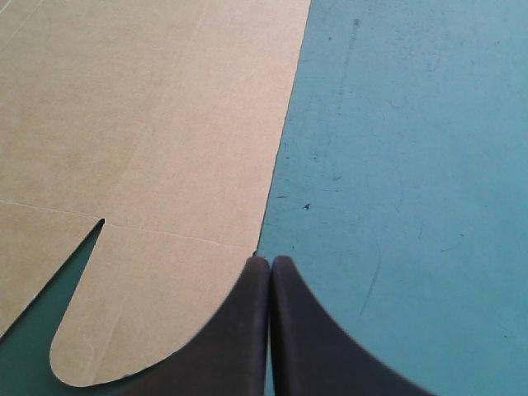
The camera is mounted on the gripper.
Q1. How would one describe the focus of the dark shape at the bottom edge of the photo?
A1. Somewhat blurred

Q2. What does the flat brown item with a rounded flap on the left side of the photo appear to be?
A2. A piece of cardboard

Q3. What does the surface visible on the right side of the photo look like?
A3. It is a flat, blue-green surface with small dark marks and scratches.

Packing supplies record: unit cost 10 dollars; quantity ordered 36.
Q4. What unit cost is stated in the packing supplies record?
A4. 10 dollars

Q5. What's the remaining forward stroke to the spot at pixel (139, 131)? (in cm) Roughly is fine. Answer in JSON.
A5. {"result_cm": 20}

Q6. Give me the side offset to the spot at pixel (139, 131), measured from the fingertips. (in cm) Roughly is fine. Answer in JSON. Use signs: + is right.
A6. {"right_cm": -9}

